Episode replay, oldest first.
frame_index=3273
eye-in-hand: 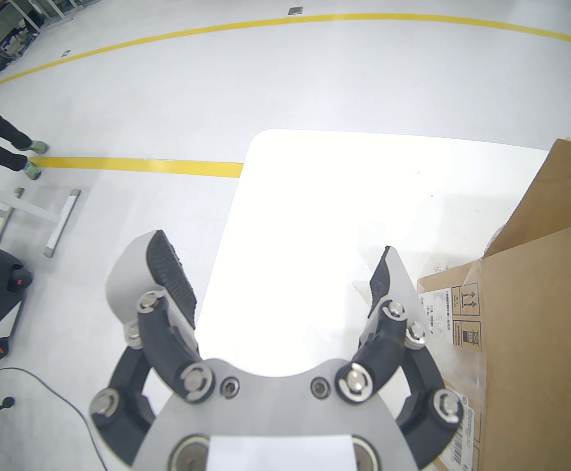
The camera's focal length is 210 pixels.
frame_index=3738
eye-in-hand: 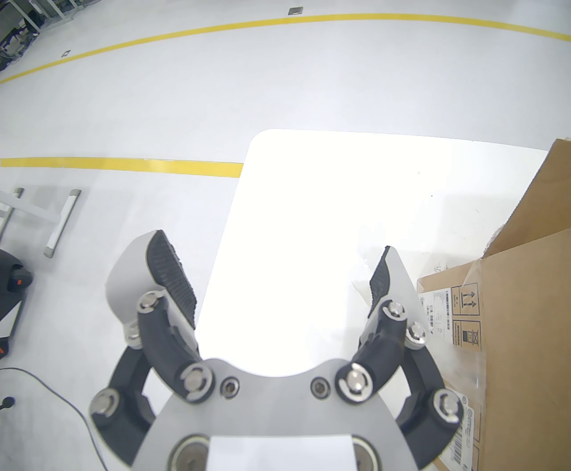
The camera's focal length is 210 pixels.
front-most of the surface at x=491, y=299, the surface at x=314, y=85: the surface at x=491, y=299
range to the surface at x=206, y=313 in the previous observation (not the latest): 15.6 inches
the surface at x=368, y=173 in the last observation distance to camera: 17.0 inches
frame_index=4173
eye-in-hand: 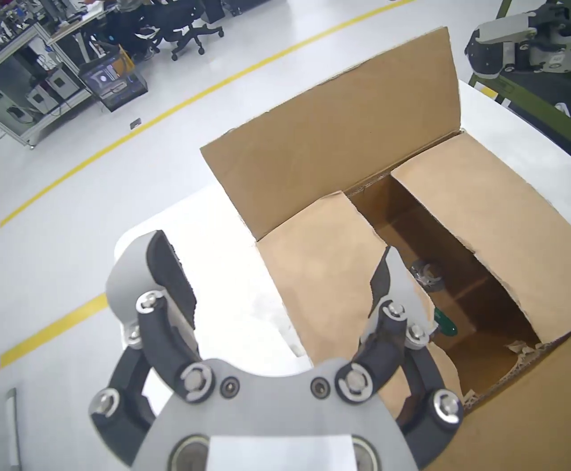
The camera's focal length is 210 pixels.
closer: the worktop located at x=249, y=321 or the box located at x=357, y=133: the box
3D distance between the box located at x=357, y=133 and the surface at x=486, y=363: 11.0 inches
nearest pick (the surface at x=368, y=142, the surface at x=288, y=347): the surface at x=368, y=142
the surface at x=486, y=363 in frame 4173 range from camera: 7.9 inches
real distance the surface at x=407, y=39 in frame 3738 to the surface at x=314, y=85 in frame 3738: 30.6 inches
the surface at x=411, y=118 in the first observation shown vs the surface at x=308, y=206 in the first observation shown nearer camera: the surface at x=308, y=206 in the first observation shown
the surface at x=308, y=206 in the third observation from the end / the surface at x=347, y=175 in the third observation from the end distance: 4.1 inches
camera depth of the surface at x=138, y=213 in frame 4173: 56.5 inches
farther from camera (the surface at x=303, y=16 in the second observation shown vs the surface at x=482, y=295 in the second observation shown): the surface at x=303, y=16 in the second observation shown
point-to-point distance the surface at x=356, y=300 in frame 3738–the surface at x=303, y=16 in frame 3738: 89.2 inches
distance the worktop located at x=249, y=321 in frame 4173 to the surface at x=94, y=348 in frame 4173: 49.0 inches
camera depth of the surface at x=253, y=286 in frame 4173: 16.1 inches
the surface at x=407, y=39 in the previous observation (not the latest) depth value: 53.8 inches
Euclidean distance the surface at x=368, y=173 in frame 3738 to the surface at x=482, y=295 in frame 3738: 12.1 inches
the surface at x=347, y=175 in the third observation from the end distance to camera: 17.2 inches
